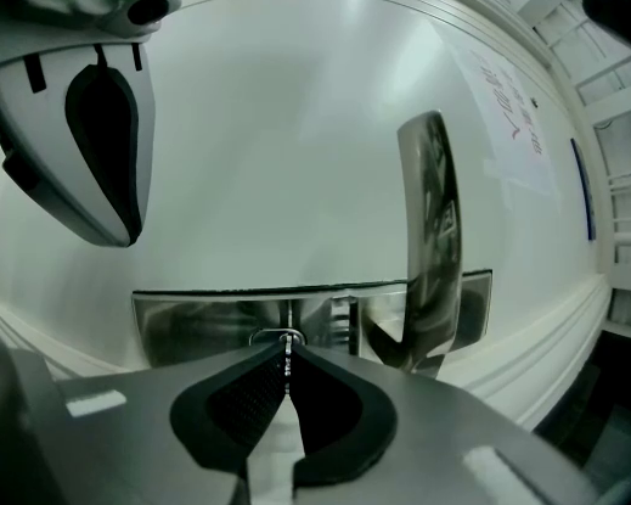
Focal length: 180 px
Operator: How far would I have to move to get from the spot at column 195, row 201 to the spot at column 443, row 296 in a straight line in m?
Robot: 0.164
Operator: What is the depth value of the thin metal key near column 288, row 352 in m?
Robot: 0.102
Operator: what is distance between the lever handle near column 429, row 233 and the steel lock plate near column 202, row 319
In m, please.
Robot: 0.144
